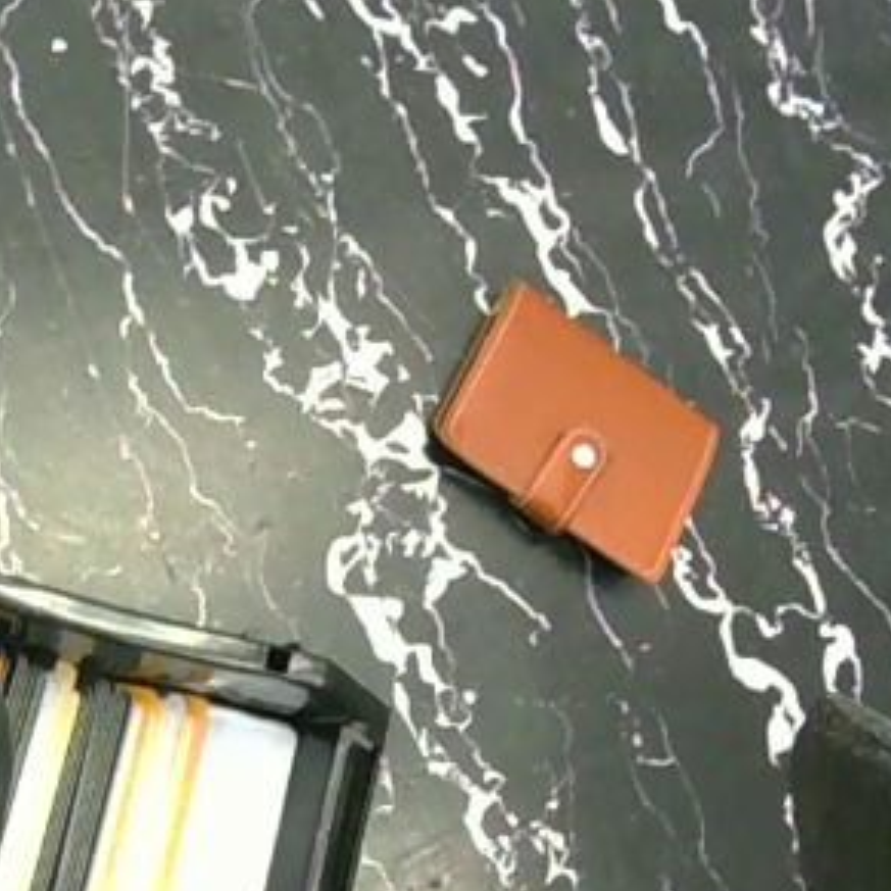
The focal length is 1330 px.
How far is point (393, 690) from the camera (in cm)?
47.2
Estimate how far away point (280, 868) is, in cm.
41.9
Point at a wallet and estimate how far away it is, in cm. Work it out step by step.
Position in the image: (564, 427)
Opposite edges: (470, 356), (686, 517)
Apparent size = √((686 − 470)² + (517 − 356)²) = 269 px
Real size ≈ 10.6 cm
Depth = focal length × real size / apparent size = 1330 × 10.6 / 269 = 52.4 cm
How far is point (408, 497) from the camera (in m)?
0.487
